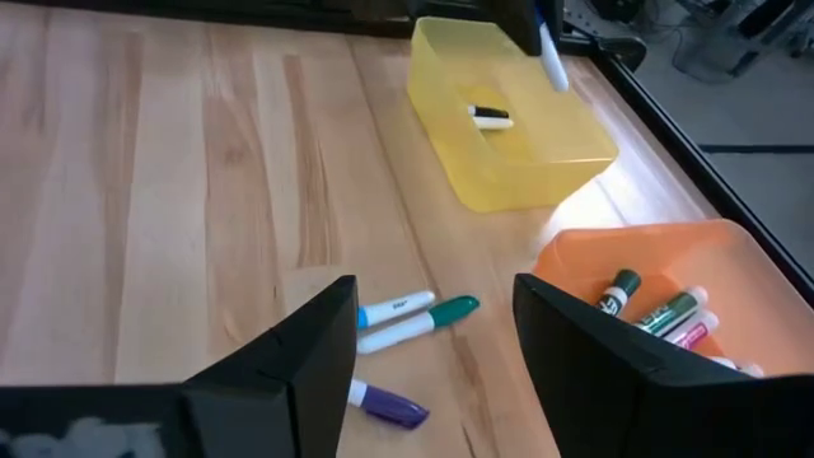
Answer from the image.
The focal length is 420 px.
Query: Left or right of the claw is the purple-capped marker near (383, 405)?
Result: Left, no doubt.
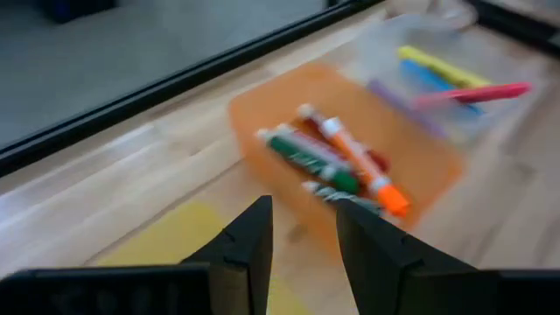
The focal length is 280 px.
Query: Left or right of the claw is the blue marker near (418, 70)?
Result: Right, no doubt.
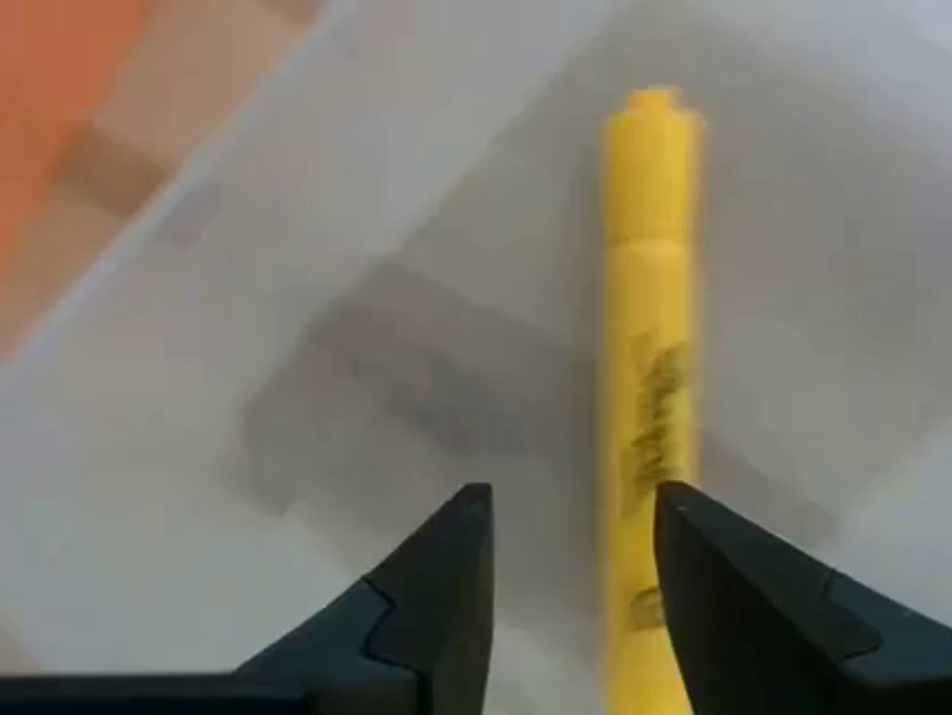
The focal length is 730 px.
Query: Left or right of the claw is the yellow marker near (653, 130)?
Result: Right, no doubt.
